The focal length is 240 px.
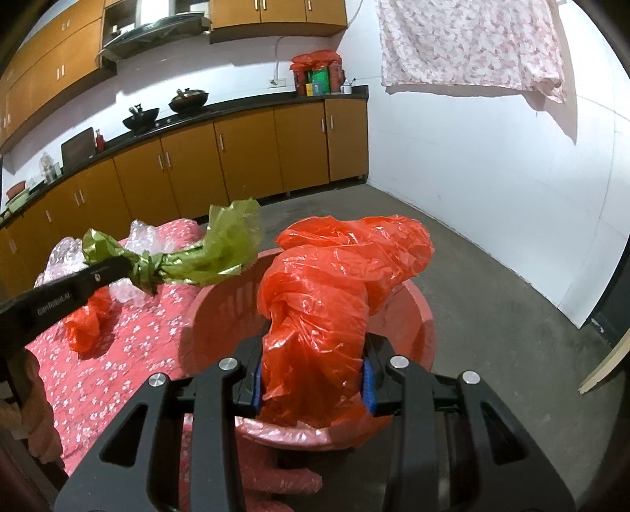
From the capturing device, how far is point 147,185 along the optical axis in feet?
4.309

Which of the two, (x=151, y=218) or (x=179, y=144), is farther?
(x=151, y=218)

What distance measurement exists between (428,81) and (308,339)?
152.7 cm

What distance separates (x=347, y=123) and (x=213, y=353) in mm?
1854

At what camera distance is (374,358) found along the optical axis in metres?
0.080

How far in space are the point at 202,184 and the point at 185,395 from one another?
1697 mm

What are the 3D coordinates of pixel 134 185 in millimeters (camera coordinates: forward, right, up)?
(1266, -1233, 485)

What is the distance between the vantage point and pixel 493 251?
3.406 ft

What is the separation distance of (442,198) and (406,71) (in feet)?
2.774

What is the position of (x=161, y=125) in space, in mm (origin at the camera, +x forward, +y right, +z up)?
(1270, -1084, 923)

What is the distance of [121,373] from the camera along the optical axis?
0.600ft

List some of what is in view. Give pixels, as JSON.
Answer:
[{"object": "dark countertop", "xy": [252, 102]}]

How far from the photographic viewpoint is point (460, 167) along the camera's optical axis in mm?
1089

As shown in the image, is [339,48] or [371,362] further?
[339,48]

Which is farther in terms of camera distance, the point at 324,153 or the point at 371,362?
the point at 324,153

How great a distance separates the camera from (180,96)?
3.970ft

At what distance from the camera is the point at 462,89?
2.765 ft

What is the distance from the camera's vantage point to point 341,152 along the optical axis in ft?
5.827
